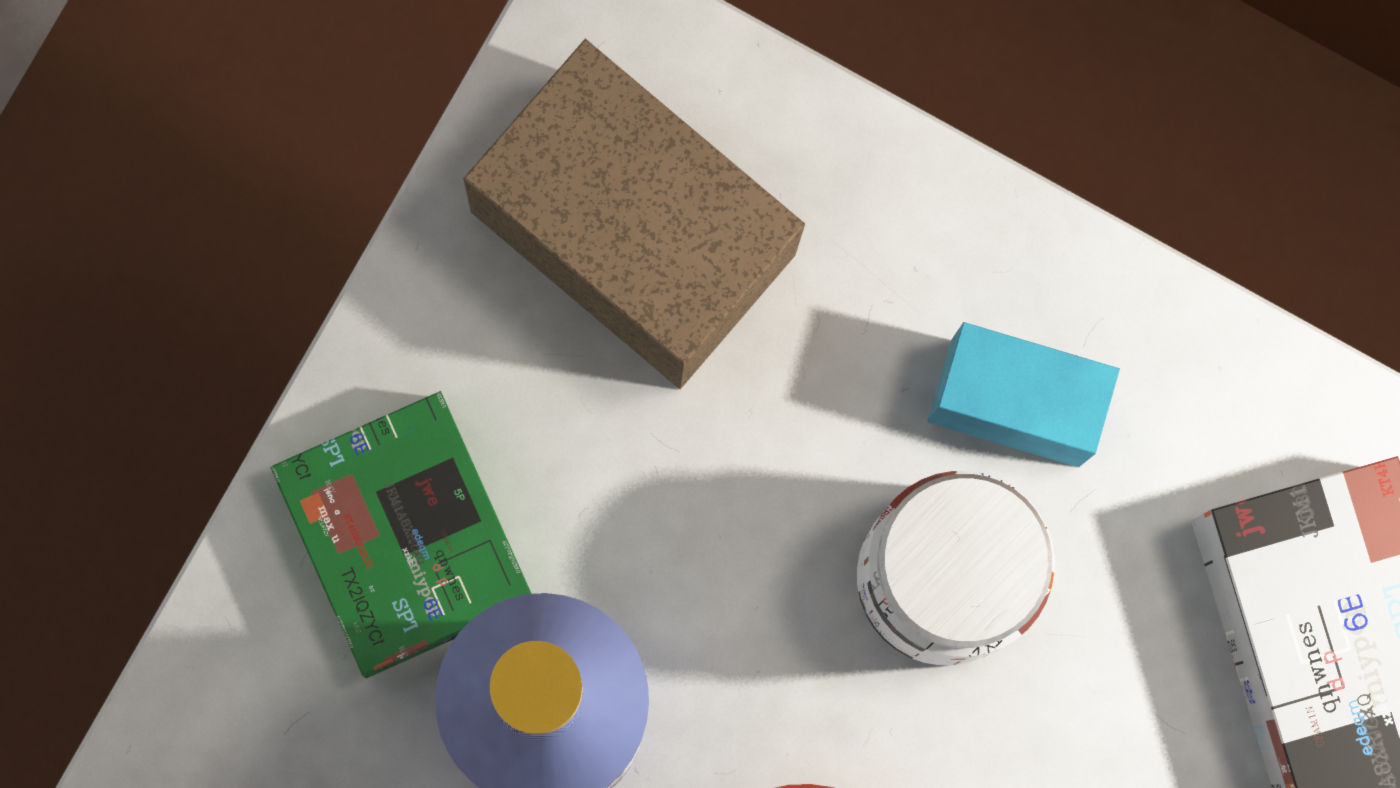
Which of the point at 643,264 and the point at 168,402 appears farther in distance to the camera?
the point at 168,402

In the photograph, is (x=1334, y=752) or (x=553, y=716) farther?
(x=1334, y=752)

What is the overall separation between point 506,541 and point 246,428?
898 millimetres

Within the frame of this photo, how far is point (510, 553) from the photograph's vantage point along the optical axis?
154.0 centimetres

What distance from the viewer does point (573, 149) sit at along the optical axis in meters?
1.502

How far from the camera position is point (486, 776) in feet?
4.464

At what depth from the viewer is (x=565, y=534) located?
1.568m

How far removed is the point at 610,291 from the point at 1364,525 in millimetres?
310

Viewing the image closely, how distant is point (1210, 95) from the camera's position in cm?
245.3

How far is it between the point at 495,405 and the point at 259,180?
0.891 meters

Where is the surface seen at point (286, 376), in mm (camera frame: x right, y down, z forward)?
(-258, -11, 2419)

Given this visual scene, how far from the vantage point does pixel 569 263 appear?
1497 millimetres

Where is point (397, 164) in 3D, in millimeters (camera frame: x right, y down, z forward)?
(-190, -144, 2436)

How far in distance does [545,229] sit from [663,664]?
190 mm

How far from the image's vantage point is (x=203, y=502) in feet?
7.902

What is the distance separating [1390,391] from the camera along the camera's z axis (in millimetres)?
1583

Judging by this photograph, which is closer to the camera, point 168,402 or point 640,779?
point 640,779

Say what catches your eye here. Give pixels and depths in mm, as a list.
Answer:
- jar (955, 568): 1472 mm
- bottle (542, 696): 1260 mm
